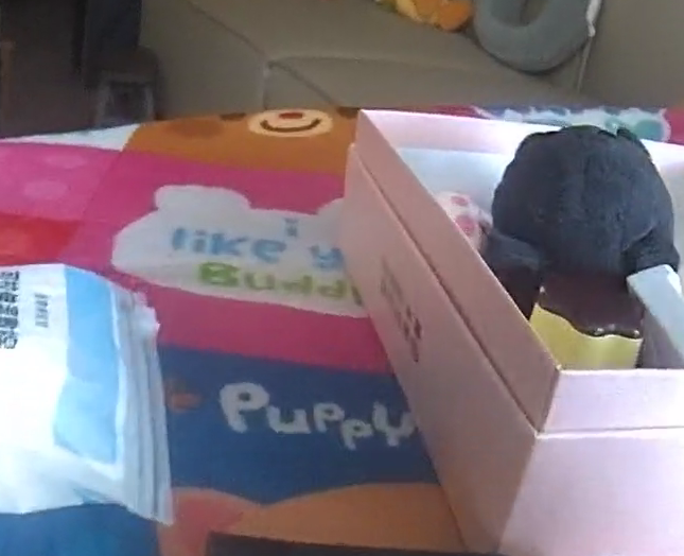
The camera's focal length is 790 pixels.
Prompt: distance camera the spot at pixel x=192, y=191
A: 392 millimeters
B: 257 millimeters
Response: A

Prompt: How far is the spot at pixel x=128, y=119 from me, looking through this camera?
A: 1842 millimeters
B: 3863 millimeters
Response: A

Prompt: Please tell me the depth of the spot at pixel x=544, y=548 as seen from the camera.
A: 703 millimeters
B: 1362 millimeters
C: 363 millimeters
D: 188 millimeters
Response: D

